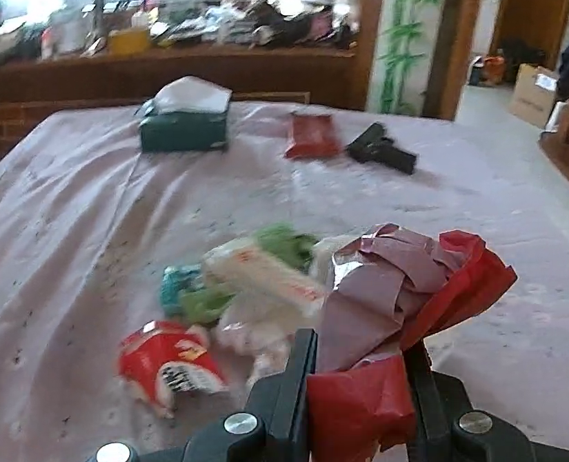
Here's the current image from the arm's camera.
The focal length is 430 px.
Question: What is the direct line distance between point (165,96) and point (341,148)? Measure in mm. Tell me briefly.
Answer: Straight-line distance, point (165,96) to point (341,148): 310 mm.

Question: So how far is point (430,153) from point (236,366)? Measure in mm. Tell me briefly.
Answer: Straight-line distance, point (430,153) to point (236,366): 527 mm.

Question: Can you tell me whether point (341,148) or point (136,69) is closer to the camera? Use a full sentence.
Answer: Of point (341,148) and point (136,69), the shallower in depth is point (341,148).

